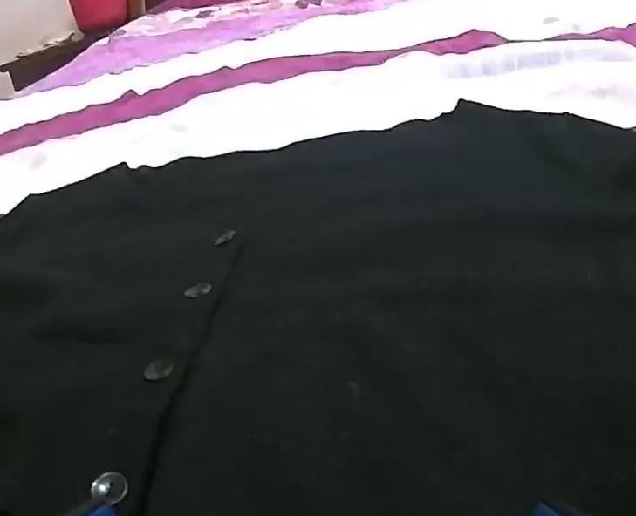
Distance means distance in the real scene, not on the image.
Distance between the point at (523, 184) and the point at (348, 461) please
7.9 in
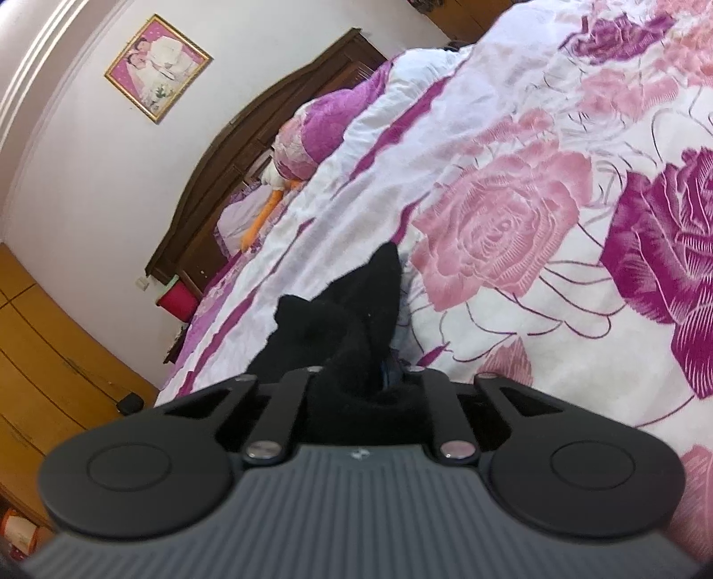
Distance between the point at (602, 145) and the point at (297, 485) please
7.0 in
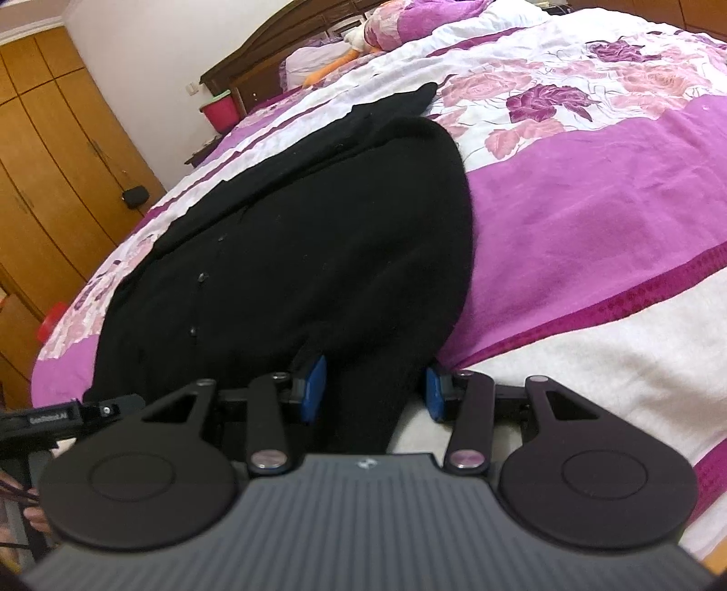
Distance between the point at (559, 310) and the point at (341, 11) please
90.2 in
